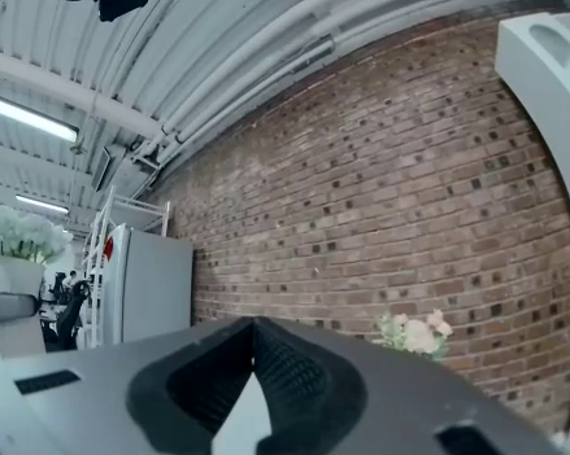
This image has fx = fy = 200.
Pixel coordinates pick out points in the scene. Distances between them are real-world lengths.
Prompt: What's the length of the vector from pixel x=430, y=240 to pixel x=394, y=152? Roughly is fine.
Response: 42 cm.

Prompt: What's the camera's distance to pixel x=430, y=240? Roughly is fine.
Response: 70 cm.

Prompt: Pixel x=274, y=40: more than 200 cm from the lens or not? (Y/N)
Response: N.

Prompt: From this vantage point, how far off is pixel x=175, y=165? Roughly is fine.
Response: 214 cm.

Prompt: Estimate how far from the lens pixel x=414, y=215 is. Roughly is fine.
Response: 75 cm.

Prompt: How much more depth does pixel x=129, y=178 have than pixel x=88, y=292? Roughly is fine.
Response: 91 cm.

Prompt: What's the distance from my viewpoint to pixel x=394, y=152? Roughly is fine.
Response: 83 cm.

